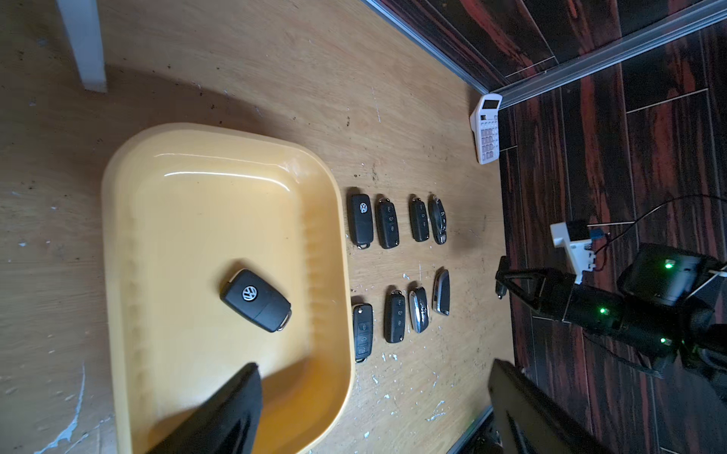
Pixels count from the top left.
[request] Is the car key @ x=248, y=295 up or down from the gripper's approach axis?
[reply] down
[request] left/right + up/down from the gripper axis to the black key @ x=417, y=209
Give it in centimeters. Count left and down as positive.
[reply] -7.8, 7.8
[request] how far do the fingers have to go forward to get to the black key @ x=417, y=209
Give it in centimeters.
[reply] 33.8
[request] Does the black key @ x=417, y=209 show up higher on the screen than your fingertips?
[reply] yes
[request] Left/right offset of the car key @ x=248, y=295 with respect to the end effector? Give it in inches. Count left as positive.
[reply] 4.5
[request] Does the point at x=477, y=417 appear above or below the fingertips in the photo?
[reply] below
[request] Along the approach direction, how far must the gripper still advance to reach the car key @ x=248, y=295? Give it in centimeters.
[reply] 12.0
